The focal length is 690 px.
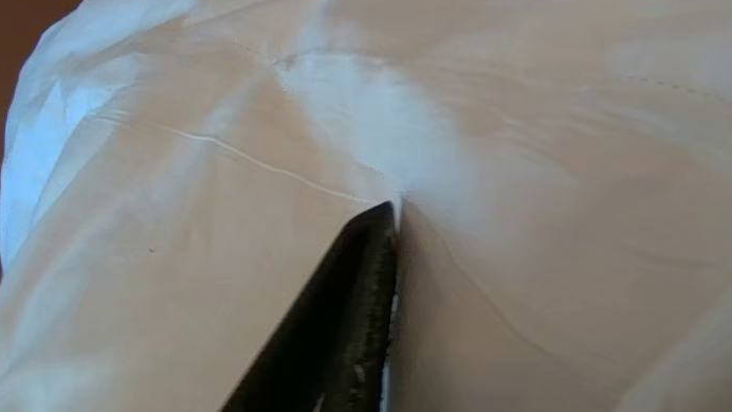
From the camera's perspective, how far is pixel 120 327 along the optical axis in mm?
164

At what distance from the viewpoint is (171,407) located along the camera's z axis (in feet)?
0.481

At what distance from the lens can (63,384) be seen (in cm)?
16.2

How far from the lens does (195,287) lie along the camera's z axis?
16.0 centimetres

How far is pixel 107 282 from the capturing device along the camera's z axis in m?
0.174
